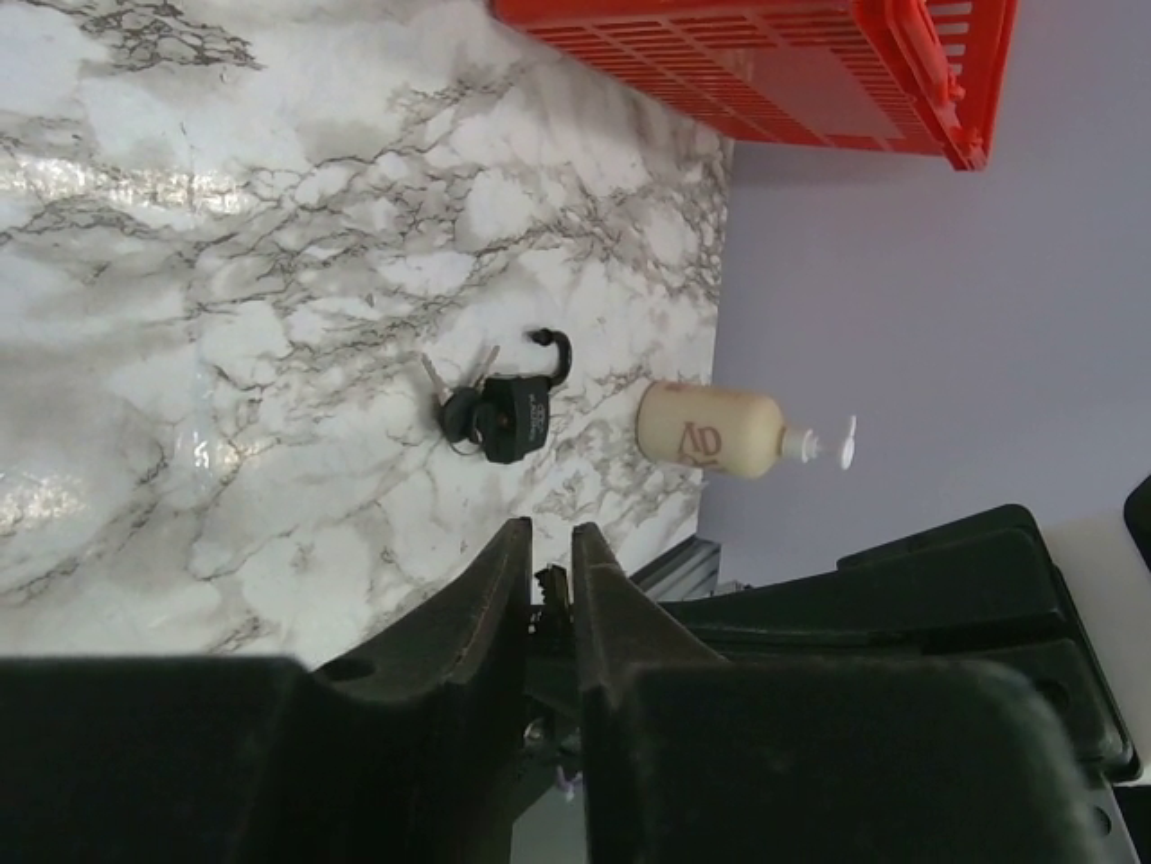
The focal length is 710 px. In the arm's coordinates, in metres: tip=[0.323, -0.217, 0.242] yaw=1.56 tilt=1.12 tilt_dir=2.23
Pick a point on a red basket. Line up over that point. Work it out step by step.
Red basket: pixel (901, 76)
Spot straight below the gripper: (57, 403)
Error right in the picture ≈ 0.304 m
Error up in the picture ≈ 0.136 m
Picture right, in the arm's axes = (cos(yaw), sin(yaw)) = (cos(1.56), sin(1.56)) = (0.011, 1.000)
Picture up, in the arm's axes = (-sin(yaw), cos(yaw)) = (-1.000, 0.011)
Move = error right · picture right + error up · picture up = 0.304 · (0.011, 1.000) + 0.136 · (-1.000, 0.011) = (-0.133, 0.305) m
Goal = tip + move = (0.323, -0.217) + (-0.133, 0.305) = (0.190, 0.088) m
Distance to move = √((-0.133)² + 0.305²) = 0.333 m
Lined up before the move (within 0.02 m)? 0.333 ≥ 0.02, so no
